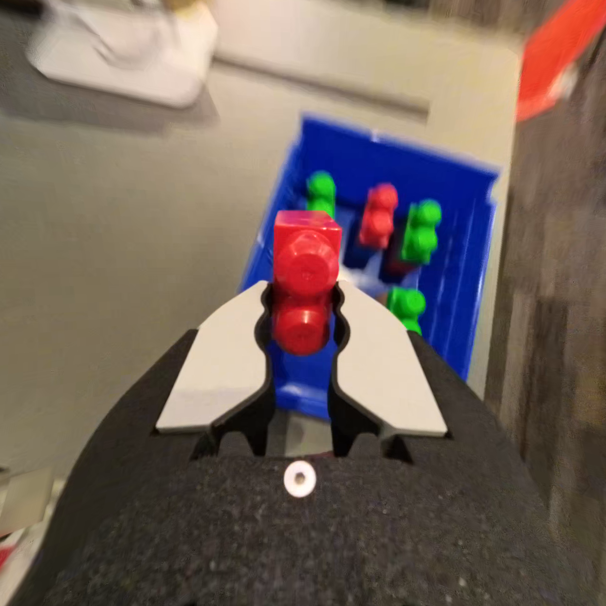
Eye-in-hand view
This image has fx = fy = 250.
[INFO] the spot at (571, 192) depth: 121.0 cm
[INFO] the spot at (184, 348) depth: 8.4 cm
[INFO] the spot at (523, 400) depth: 105.9 cm
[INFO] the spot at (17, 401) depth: 29.6 cm
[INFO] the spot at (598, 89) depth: 129.4 cm
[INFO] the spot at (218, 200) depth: 34.5 cm
